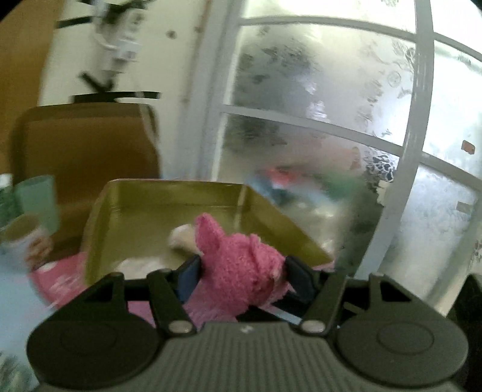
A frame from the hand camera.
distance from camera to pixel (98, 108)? About 357 millimeters.
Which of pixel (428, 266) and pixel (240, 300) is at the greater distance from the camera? Pixel (428, 266).
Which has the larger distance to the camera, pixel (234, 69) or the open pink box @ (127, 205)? Pixel (234, 69).
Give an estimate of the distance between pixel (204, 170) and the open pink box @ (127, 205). About 286 millimeters.
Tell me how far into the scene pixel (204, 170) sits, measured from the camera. About 654 millimeters.
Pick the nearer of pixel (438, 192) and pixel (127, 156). Pixel (438, 192).
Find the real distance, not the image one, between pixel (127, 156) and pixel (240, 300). About 452 millimeters.
